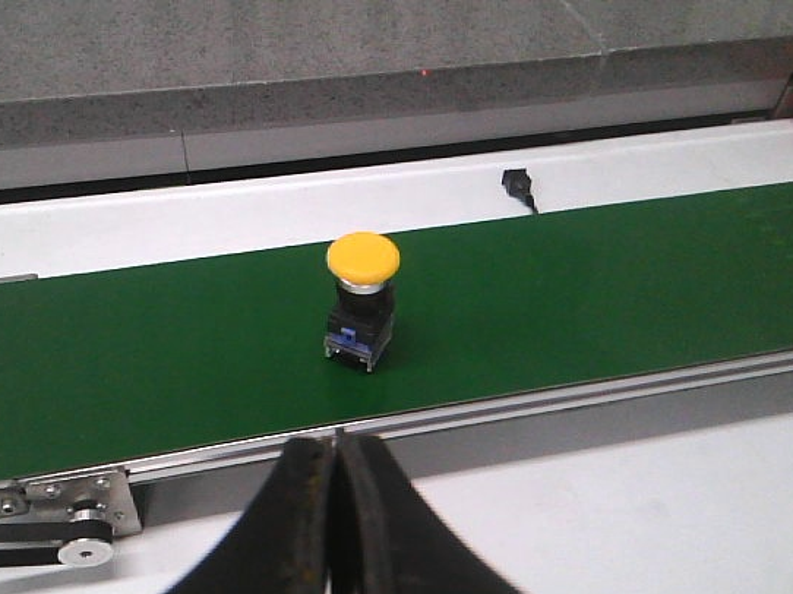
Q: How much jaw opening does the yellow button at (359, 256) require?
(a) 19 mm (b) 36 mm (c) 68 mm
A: b
